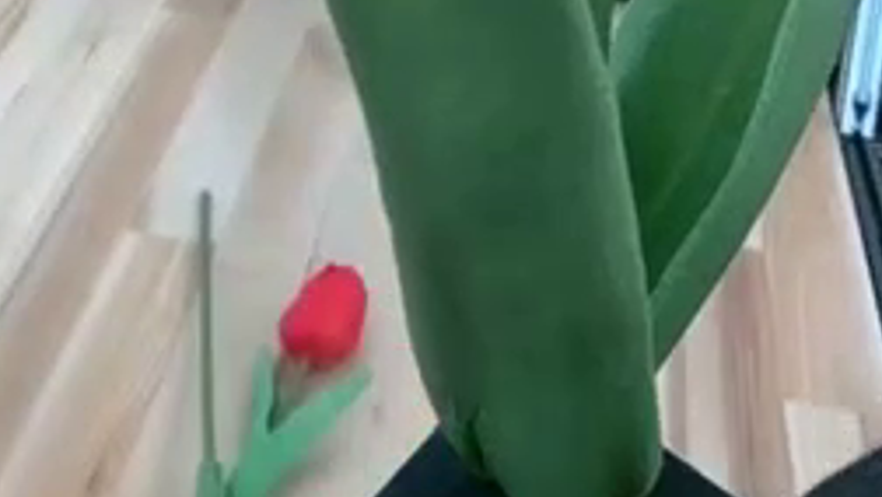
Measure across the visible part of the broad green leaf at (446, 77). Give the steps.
Real size ≈ 1.8 cm
Endpoints: (362, 100), (592, 39)
Apparent size = √((592 - 362)² + (100 - 39)²) = 238 px
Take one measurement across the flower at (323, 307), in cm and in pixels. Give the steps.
Real size ≈ 4.4 cm
Endpoints: (323, 267), (323, 369)
Apparent size = 369 - 267 = 102 px
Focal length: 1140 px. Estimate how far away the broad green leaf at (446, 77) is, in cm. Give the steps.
Depth = focal length × real size / apparent size = 1140 × 1.8 / 238 = 8.6 cm
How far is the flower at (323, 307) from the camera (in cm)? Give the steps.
Depth = focal length × real size / apparent size = 1140 × 4.4 / 102 = 49.2 cm
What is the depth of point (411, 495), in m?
0.084
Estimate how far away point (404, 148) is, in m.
0.085
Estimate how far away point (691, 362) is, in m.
0.517
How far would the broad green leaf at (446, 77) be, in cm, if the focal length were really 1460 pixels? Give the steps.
Depth = focal length × real size / apparent size = 1460 × 1.8 / 238 = 11.0 cm
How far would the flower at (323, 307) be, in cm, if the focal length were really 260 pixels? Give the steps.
Depth = focal length × real size / apparent size = 260 × 4.4 / 102 = 11.2 cm
